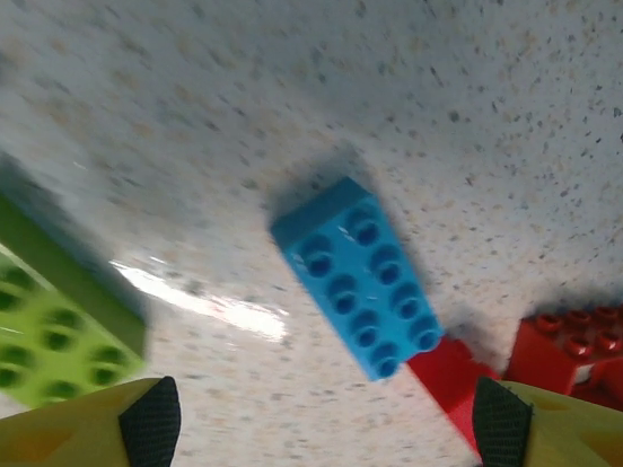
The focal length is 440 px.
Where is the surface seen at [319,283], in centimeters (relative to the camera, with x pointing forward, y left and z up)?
(12.8, -0.3, -1.5)

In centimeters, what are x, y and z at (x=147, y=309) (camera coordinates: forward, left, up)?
(13.9, 5.2, -2.4)

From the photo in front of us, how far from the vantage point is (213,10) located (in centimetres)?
11.4

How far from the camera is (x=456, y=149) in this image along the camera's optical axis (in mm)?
149

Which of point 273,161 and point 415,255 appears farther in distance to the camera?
point 415,255

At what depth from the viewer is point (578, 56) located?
0.149 metres

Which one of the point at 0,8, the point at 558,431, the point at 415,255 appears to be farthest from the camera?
the point at 415,255

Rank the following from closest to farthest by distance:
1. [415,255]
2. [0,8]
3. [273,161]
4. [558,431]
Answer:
[558,431]
[0,8]
[273,161]
[415,255]

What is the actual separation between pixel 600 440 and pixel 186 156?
114 mm

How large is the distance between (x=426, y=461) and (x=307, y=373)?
90 mm

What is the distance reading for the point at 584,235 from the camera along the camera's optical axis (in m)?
0.182

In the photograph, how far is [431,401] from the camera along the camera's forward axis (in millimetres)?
193

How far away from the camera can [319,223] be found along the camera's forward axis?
0.413 feet

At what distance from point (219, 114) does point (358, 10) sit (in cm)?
4.9

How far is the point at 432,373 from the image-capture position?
0.167 meters

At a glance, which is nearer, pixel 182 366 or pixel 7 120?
pixel 7 120

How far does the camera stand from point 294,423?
0.574 feet

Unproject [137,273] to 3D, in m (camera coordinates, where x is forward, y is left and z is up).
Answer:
(0.134, 0.053, -0.012)

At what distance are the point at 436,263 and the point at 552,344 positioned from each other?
2.40 inches

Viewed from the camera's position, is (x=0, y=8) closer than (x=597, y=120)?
Yes

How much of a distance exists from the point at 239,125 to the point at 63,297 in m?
0.065

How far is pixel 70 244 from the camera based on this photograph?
0.411ft

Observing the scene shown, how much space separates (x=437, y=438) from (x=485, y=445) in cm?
13.3
